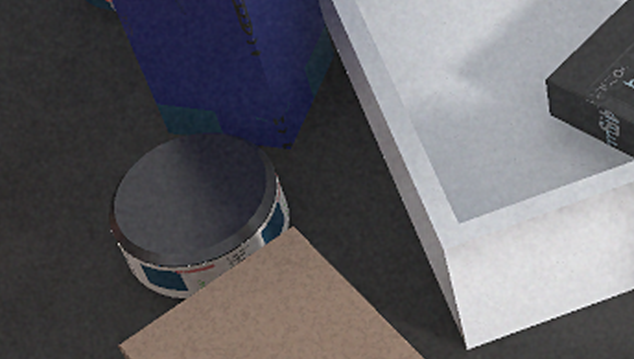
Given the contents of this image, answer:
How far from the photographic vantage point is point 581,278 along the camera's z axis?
66.3 cm

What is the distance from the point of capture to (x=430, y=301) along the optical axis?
2.296 feet

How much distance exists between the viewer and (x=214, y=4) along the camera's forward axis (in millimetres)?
713

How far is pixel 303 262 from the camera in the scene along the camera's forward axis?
0.667m

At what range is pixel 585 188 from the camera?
2.059 ft

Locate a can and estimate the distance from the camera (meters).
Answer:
[196,210], 0.721 meters

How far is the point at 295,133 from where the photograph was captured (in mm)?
785

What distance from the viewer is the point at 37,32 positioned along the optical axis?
888 millimetres

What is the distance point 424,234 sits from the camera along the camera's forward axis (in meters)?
0.688
